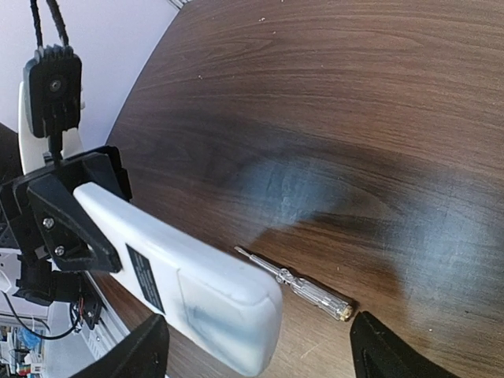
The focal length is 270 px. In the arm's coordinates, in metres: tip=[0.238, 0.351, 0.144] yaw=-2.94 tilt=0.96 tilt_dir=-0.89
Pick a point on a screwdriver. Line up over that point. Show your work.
Screwdriver: pixel (336, 306)
Spot straight below the gripper: (260, 330)
Gap right in the picture ~ -0.009 m, after correcting for the viewing angle (in raw pixels, the point is right of the landing spot)
Gap up in the picture ~ 0.001 m
Picture right, in the arm's axes = (cos(yaw), sin(yaw)) = (cos(-2.94), sin(-2.94)) = (-0.980, -0.200)
Picture up, in the arm's axes = (-sin(yaw), cos(yaw)) = (0.200, -0.980)
Move = gap right * picture right + gap up * picture up = -0.009 * (-0.980, -0.200) + 0.001 * (0.200, -0.980) = (0.009, 0.001) m
Target = tip + move = (0.238, 0.351) + (0.009, 0.001) = (0.247, 0.352) m
Length of the move = sqrt(0.009**2 + 0.001**2) = 0.009 m
Lined up already (within 0.02 m)? 0.009 < 0.02, so yes
